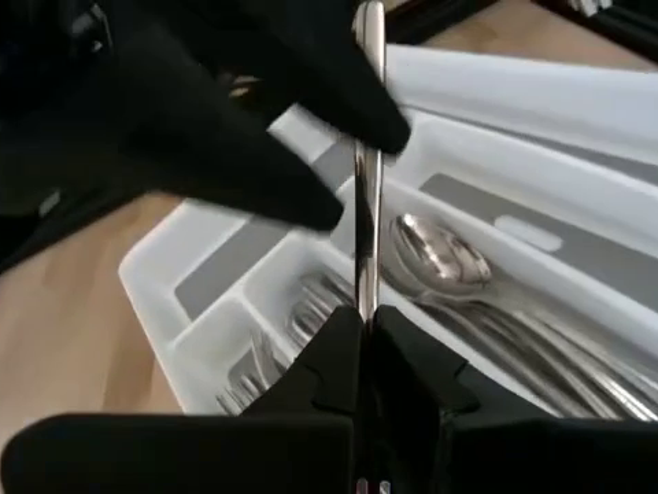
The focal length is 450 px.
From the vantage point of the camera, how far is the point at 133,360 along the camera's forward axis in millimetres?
358

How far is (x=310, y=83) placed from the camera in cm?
8.0

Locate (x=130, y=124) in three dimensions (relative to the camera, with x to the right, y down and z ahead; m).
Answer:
(-0.046, -0.028, 0.100)

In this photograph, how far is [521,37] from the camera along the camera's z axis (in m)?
0.413

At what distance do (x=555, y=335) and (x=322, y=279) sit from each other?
0.461 ft

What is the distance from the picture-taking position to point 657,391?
185 millimetres

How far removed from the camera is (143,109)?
102 millimetres

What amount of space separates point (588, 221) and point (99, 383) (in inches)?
14.73

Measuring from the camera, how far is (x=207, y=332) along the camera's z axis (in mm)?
284

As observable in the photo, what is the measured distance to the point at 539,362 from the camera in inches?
8.13

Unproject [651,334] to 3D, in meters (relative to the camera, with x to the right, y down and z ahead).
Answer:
(0.135, 0.036, 0.189)

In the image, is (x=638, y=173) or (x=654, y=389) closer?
(x=654, y=389)

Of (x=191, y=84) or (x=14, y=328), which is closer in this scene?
(x=191, y=84)

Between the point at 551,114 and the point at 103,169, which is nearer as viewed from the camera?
the point at 103,169

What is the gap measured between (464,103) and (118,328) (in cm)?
35.4

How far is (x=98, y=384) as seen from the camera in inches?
14.05

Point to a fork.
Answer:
(366, 163)
